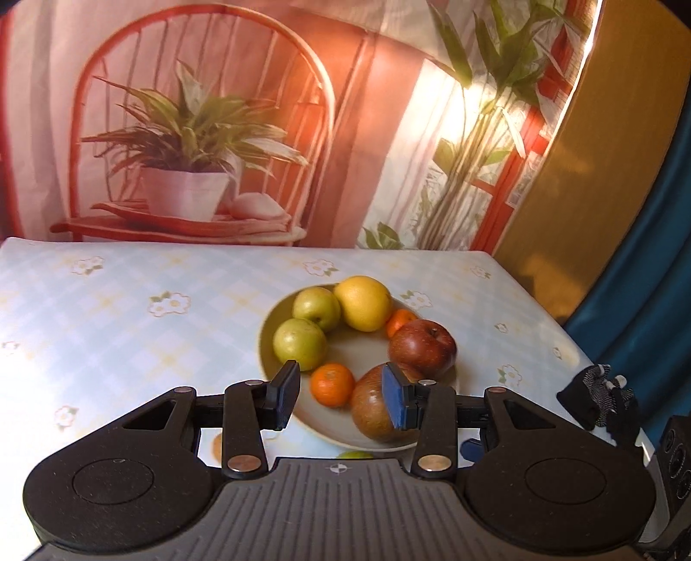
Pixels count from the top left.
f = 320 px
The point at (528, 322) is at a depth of 45.9 centimetres.
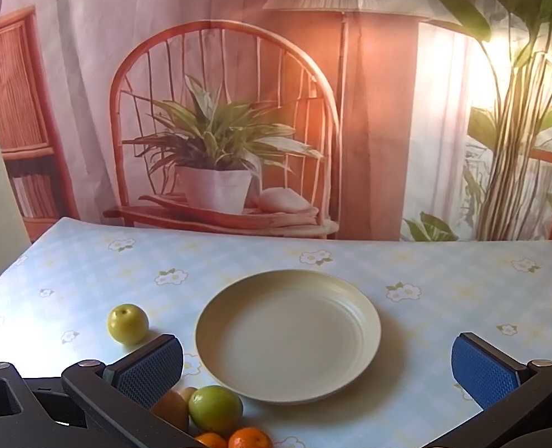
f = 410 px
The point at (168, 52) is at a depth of 60.8 centimetres.
